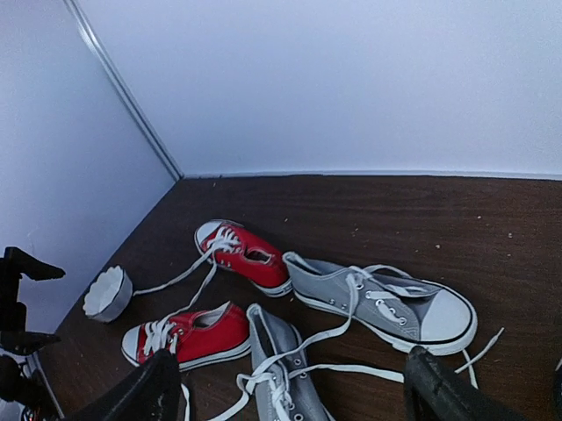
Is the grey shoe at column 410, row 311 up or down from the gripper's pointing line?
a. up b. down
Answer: b.
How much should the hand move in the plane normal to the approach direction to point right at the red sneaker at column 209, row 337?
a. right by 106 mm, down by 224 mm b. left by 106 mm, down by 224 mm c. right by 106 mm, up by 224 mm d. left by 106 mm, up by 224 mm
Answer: b.
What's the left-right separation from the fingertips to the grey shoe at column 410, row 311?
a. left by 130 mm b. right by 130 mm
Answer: b.
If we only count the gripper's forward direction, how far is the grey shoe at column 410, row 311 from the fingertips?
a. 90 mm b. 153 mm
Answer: b.
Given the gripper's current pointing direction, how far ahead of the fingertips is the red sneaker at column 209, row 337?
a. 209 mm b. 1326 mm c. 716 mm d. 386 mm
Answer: a.
